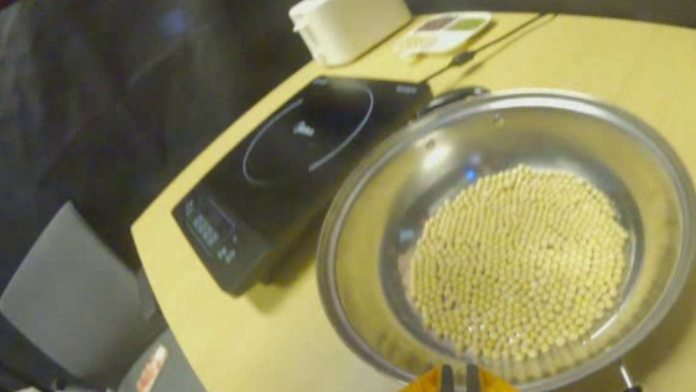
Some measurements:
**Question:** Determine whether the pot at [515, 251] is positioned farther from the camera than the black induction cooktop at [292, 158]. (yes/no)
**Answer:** no

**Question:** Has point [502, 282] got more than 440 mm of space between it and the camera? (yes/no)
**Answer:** no

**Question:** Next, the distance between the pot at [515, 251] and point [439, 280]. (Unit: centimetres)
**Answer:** 6.5

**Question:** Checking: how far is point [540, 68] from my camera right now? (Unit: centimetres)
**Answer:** 47.7

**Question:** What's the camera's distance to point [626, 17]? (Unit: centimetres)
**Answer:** 46.8

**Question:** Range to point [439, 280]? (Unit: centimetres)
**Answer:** 29.3

